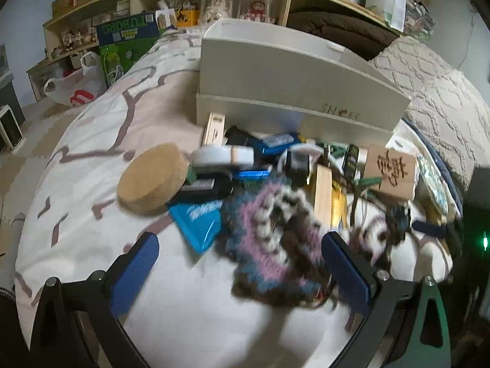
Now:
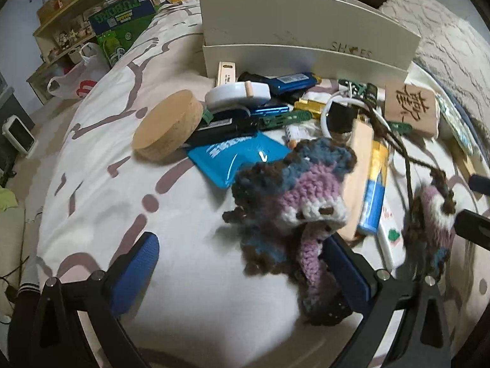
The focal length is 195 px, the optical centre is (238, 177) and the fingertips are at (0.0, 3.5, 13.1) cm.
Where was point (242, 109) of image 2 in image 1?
[225, 173]
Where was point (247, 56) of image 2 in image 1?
[237, 111]
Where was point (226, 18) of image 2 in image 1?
[224, 71]
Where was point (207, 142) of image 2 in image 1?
[188, 200]
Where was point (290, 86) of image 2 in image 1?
[274, 150]
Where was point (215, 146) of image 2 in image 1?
[196, 208]
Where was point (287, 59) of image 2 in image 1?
[276, 117]
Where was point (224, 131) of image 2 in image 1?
[206, 194]
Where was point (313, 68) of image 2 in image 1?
[300, 127]
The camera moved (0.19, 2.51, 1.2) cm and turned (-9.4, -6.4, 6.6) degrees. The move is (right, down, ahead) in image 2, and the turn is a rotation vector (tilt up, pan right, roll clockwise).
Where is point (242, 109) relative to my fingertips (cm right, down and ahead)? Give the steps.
In image 1: (225, 173)
Lens distortion: too large to triangulate
Estimated depth ≈ 15.7 cm
Right of the camera ≈ 0.3 cm
Down from the camera ≈ -5.8 cm
Offset = (right, down, depth) - fingertips = (0.3, -5.8, 15.7) - (0.0, 3.5, 13.1) = (0.3, -9.3, 2.6) cm
Between the fingers? no
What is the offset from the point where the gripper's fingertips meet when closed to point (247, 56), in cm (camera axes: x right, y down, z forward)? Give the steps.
In image 1: (237, 111)
Lens distortion: too large to triangulate
Estimated depth ≈ 19.3 cm
Right of the camera ≈ 1.0 cm
Down from the camera ≈ -14.0 cm
Offset = (right, down, depth) - fingertips = (1.0, -14.0, 19.3) - (0.0, 3.5, 13.1) = (1.0, -17.5, 6.2) cm
Between the fingers? no
